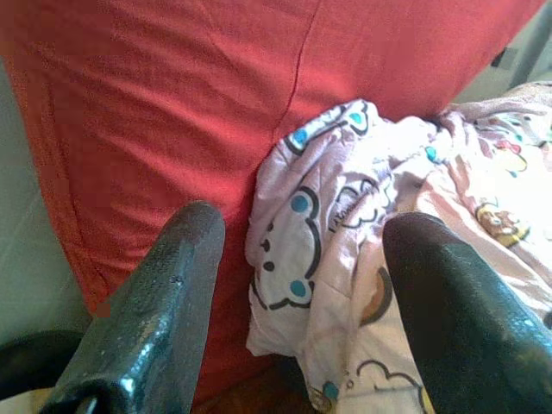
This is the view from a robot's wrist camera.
[request] Which has the larger depth value, pixel (81, 108) or pixel (20, 240)?
[1] pixel (81, 108) [2] pixel (20, 240)
[reply] [2] pixel (20, 240)
[request] Which is nearer to us in this shot, pixel (399, 172) or pixel (341, 388)?
[1] pixel (399, 172) [2] pixel (341, 388)
[reply] [2] pixel (341, 388)
[request] Depth check: is pixel (256, 199) in front of pixel (54, 53) from the camera's point of view?
[1] No [2] Yes
[reply] [1] No
[request] Let me know the depth of pixel (397, 31).
[1] 0.875 metres [2] 0.504 metres
[reply] [2] 0.504 metres
[request] If you stretched a string from pixel (341, 388) straight to pixel (81, 108), how long would it be?
[1] 1.859 metres [2] 0.873 metres [3] 0.192 metres [4] 0.410 metres
[reply] [4] 0.410 metres
